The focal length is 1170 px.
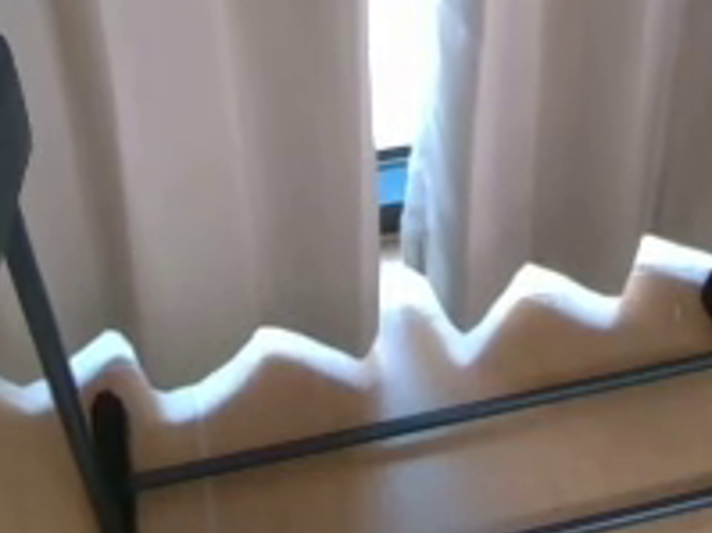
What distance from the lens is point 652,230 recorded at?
148.7cm

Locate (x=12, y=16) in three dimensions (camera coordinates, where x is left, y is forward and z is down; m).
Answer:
(0.297, 1.004, -0.218)

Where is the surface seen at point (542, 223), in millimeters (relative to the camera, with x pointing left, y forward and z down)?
(-221, 1392, -54)

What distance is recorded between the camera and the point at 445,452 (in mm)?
1357

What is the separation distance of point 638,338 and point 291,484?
455 millimetres

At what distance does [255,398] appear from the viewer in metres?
1.415

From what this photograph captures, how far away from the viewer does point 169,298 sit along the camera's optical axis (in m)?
1.281

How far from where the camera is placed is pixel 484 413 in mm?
1377

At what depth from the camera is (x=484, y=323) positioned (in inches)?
57.78

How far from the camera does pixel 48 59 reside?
104.1 cm

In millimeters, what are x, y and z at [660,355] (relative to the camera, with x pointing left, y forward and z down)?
(-367, 1429, 104)

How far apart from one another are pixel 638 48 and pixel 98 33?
518mm

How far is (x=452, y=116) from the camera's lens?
45.62 inches

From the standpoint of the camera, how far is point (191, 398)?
141.9 cm

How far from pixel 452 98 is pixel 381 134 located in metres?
0.184

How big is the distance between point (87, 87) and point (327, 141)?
0.249 metres
